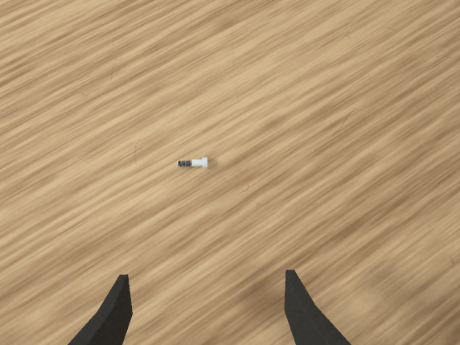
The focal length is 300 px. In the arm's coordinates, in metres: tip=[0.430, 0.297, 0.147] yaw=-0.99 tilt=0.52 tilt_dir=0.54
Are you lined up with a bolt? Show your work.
Bolt: at (194, 162)
Where the gripper would land: (207, 279)
Error right in the image ~ -0.007 m
Error up in the image ~ 0.079 m
Image right, in the arm's axes = (cos(yaw), sin(yaw)) = (cos(-0.99), sin(-0.99)) = (0.549, -0.836)
Image up, in the arm's axes = (-sin(yaw), cos(yaw)) = (0.836, 0.549)
Move = error right * image right + error up * image up = -0.007 * (0.549, -0.836) + 0.079 * (0.836, 0.549) = (0.062, 0.049) m
Target = tip + move = (0.430, 0.297) + (0.062, 0.049) = (0.492, 0.346) m
Length of the move = sqrt(0.062**2 + 0.049**2) = 0.079 m
Lined up (within 0.02 m)? 0.079 >= 0.02, so no
